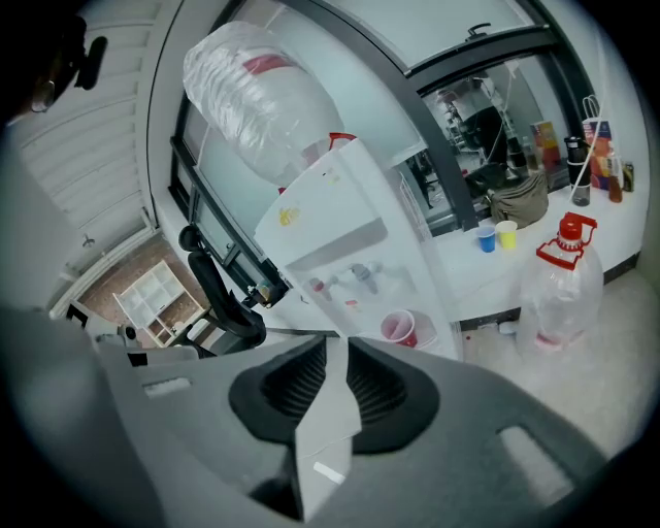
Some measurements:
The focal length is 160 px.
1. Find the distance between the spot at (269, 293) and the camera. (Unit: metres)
1.530 metres or so.
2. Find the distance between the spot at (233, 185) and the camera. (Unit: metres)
1.141 metres or so.
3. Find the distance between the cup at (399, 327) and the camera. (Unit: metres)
0.303 metres or so.
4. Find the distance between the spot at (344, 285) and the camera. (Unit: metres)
0.345 metres or so.
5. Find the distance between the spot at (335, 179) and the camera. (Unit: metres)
0.185 metres or so.
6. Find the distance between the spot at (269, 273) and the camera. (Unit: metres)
1.578 metres or so.
